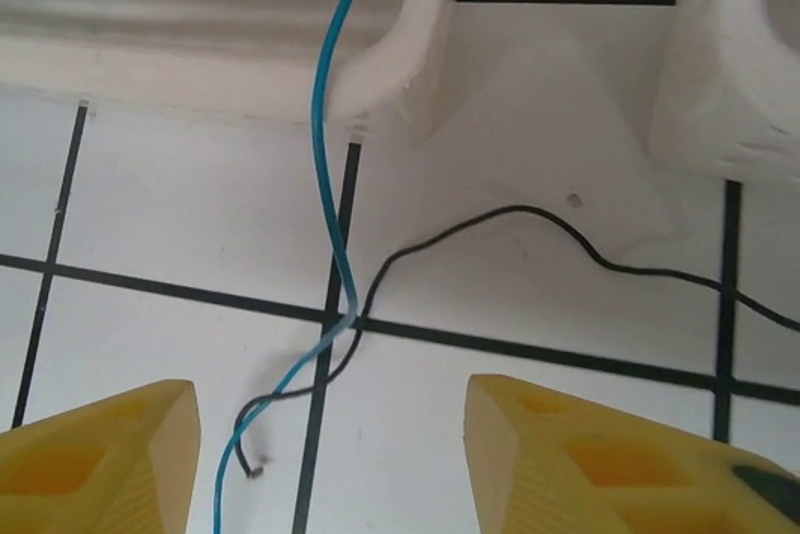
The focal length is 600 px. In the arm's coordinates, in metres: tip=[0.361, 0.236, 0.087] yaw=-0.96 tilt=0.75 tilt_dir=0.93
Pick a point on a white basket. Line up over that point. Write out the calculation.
White basket: pixel (704, 124)
Going straight down, the gripper lands at: (405, 376)
Error right in the picture ~ 0.071 m
Error up in the picture ~ 0.053 m
Picture right, in the arm's axes = (cos(yaw), sin(yaw)) = (cos(-0.96), sin(-0.96)) = (0.574, -0.819)
Picture up, in the arm's axes = (-sin(yaw), cos(yaw)) = (0.819, 0.574)
Move = error right * picture right + error up * picture up = 0.071 * (0.574, -0.819) + 0.053 * (0.819, 0.574) = (0.084, -0.028) m
Goal = tip + move = (0.361, 0.236) + (0.084, -0.028) = (0.445, 0.208) m
Length of the move = sqrt(0.084**2 + (-0.028)**2) = 0.089 m
Lined up to begin with (within 0.02 m)? 0.089 >= 0.02, so no
